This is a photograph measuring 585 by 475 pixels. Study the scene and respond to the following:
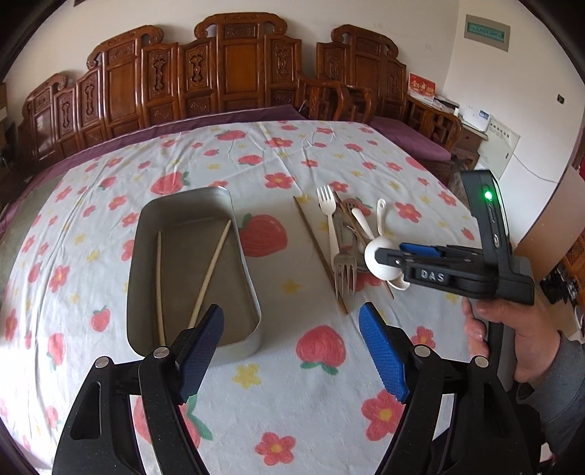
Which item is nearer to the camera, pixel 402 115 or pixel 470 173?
pixel 470 173

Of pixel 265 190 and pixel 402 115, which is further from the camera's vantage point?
pixel 402 115

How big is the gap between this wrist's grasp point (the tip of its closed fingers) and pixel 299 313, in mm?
107

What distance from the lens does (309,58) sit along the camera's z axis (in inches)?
39.10

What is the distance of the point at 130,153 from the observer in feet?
1.527

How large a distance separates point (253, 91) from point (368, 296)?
1.251 metres

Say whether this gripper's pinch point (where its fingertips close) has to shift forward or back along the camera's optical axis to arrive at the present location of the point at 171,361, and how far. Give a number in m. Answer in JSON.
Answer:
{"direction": "back", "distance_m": 0.063}

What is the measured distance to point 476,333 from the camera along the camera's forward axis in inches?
5.97

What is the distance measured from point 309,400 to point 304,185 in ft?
1.081

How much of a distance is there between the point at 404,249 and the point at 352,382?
173 mm

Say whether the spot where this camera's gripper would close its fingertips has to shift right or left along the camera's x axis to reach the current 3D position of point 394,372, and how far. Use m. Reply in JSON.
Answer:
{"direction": "right", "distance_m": 0.039}

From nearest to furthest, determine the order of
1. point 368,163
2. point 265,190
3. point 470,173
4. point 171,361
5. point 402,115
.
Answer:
point 171,361 < point 470,173 < point 265,190 < point 368,163 < point 402,115

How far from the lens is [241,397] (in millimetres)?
169

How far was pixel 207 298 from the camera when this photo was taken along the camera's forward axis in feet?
0.757

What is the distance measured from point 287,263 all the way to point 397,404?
0.206 meters

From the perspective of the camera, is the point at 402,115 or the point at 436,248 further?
the point at 402,115

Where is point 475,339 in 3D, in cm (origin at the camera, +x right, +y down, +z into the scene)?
(18.0, 8.9, 15.3)

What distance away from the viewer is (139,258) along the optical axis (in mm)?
207

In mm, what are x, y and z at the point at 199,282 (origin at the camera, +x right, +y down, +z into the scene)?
(-107, 39, 243)

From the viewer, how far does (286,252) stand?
0.284 meters

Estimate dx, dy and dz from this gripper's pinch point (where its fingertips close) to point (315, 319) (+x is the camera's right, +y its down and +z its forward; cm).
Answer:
(2.5, 4.0, 9.8)

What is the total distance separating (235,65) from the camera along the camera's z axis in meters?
0.900

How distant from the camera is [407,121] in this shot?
126.6 centimetres

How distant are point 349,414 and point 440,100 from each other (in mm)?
2037

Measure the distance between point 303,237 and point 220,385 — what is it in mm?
209

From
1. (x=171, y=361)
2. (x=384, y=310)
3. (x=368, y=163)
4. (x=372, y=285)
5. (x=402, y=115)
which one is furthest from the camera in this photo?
(x=402, y=115)

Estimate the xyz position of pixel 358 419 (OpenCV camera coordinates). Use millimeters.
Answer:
(62, 160, 159)
